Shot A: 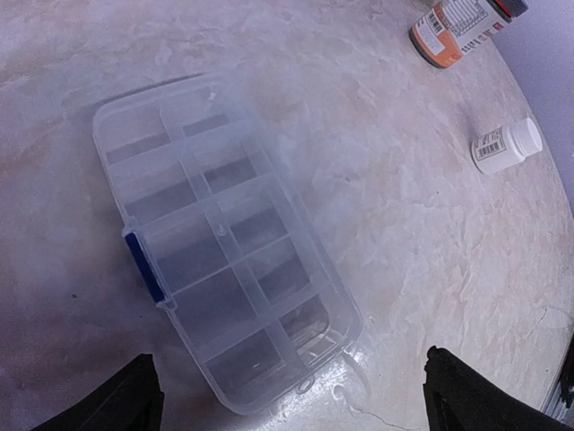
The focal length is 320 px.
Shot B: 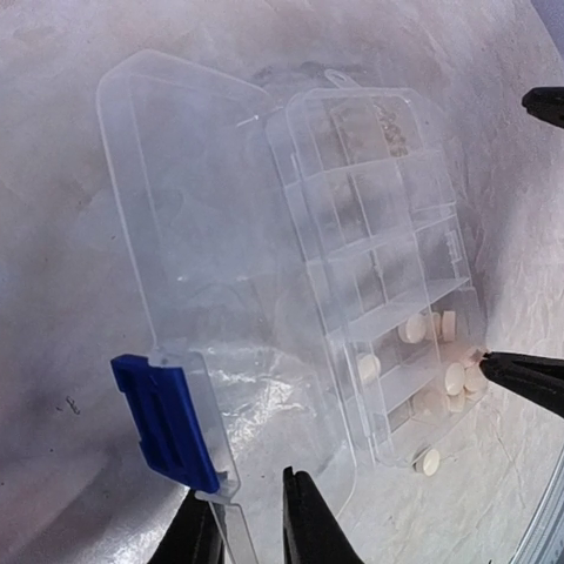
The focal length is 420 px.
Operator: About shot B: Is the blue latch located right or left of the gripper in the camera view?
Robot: Left
